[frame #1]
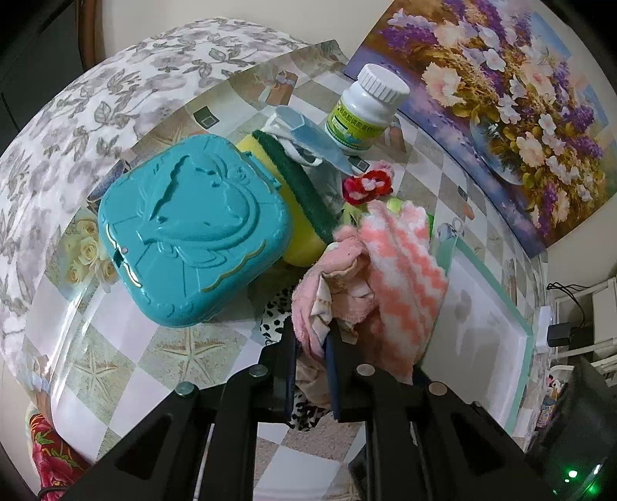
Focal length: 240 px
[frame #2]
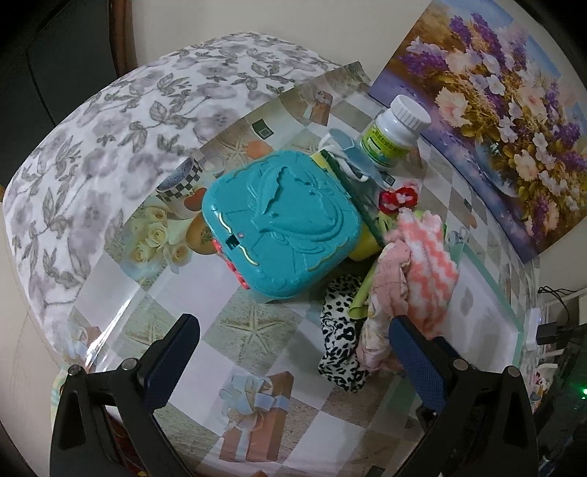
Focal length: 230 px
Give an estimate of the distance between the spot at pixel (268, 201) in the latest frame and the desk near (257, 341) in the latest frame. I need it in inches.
4.6 inches.

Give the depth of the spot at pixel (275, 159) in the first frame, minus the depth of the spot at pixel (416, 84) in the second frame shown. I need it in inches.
-6.0 inches.

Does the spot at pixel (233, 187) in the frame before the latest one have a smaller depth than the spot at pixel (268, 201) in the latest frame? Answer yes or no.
Yes.

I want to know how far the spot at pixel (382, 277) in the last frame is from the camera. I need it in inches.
5.1 inches.

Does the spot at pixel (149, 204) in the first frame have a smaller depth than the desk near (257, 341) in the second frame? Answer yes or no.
Yes.

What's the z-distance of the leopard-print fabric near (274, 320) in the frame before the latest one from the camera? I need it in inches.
5.6 inches.

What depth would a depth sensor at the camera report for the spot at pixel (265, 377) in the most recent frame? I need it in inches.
6.5 inches.

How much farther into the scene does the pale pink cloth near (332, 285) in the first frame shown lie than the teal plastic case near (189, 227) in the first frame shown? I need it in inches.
1.1 inches.

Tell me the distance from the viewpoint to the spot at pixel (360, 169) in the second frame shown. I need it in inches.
7.8 inches.

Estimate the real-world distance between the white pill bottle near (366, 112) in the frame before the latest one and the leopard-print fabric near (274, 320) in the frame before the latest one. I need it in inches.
7.7 inches.

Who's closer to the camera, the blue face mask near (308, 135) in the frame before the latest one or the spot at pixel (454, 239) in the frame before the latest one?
The blue face mask near (308, 135) in the frame before the latest one.

